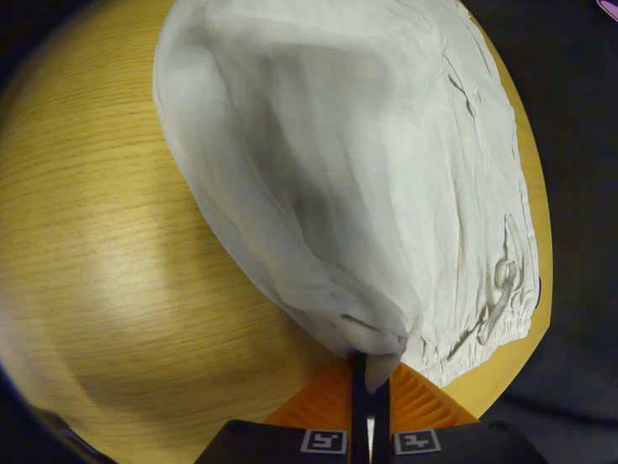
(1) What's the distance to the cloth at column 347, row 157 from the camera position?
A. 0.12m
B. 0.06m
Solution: A
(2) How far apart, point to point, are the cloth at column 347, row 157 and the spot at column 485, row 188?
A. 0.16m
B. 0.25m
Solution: A
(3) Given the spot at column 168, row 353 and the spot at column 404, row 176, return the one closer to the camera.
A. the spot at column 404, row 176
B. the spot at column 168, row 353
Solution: B
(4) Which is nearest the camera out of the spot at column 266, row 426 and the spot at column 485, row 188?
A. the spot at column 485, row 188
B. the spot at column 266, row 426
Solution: B
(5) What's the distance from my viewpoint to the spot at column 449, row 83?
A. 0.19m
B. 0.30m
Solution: A
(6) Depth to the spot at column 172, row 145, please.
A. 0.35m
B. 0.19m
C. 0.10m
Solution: C
